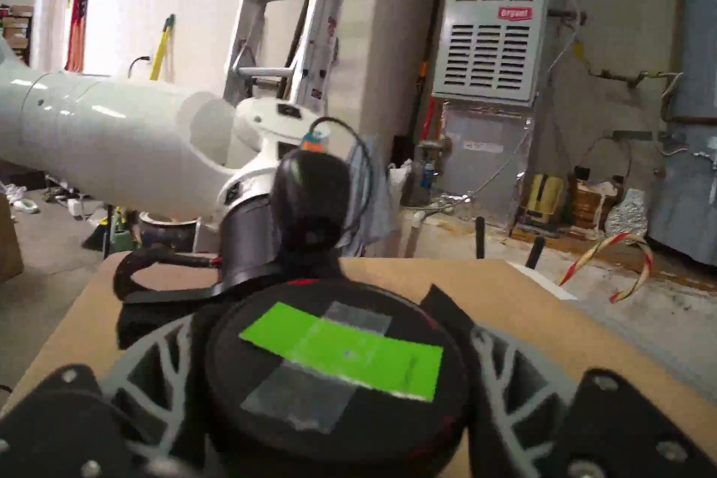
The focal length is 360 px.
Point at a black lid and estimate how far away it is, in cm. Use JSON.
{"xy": [387, 445], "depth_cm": 6.7}
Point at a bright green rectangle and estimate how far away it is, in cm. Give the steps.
Location: (360, 357)
Edges: (251, 324), (437, 376)
Size in pixels = sqrt((437 - 251)**2 + (376 - 324)**2) = 193 px
Real size ~ 5.0 cm
Depth = focal length * real size / size in pixels = 360 * 5.0 / 193 = 9.3 cm
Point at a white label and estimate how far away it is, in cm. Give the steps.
Location: (470, 143)
Edges: (463, 144), (503, 149)
Size in pixels = sqrt((503 - 463)**2 + (149 - 144)**2) = 40 px
Real size ~ 15.8 cm
Depth = focal length * real size / size in pixels = 360 * 15.8 / 40 = 142.2 cm
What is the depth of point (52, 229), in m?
2.400
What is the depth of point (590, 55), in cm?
156.8
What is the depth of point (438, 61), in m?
1.319
